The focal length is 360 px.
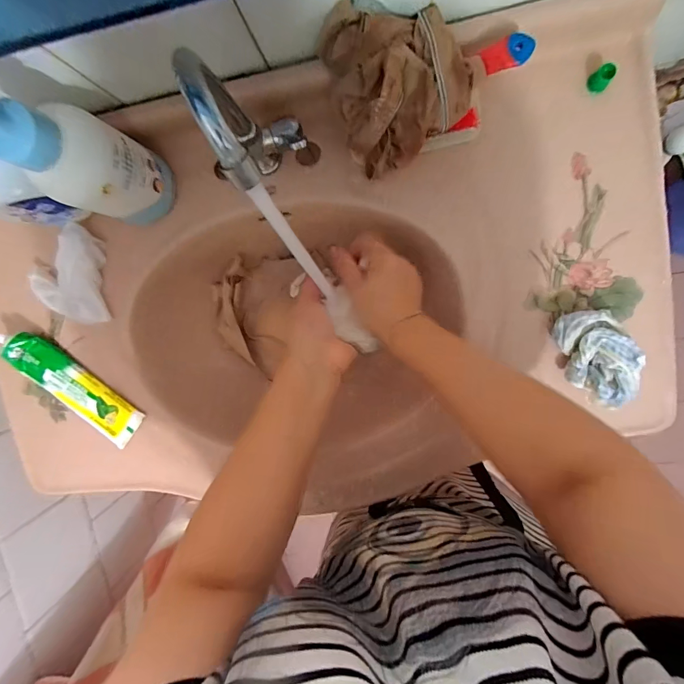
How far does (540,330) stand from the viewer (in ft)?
1.272

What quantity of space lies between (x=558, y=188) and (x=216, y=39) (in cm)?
34.4

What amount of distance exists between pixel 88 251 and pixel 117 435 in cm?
22.5

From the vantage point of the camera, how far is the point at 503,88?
37.1 cm

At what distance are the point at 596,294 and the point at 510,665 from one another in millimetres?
348

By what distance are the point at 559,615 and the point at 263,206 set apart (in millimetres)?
310

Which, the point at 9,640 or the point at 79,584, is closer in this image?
the point at 9,640

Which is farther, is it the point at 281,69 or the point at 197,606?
the point at 281,69

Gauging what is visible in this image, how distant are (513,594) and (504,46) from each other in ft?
1.318

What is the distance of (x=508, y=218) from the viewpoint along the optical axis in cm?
37.0

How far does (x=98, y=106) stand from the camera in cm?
34.5

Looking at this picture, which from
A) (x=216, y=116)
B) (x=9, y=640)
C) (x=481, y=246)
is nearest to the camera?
(x=216, y=116)

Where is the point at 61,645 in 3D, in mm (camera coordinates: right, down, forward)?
(-451, 488, 580)

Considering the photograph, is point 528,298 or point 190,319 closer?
point 528,298

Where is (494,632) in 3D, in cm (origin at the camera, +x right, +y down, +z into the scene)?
(7.7, 14.7, 18.2)

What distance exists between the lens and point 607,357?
0.352 m

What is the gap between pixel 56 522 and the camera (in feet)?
1.986

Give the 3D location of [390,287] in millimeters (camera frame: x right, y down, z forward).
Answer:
(51, -56, 376)

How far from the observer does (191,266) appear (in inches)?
18.16

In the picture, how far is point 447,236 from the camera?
0.388m

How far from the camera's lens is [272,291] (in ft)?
1.724

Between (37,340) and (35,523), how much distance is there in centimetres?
33.8

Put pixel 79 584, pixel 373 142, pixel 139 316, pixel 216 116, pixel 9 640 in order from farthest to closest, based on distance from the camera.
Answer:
pixel 79 584 > pixel 9 640 > pixel 139 316 > pixel 373 142 > pixel 216 116
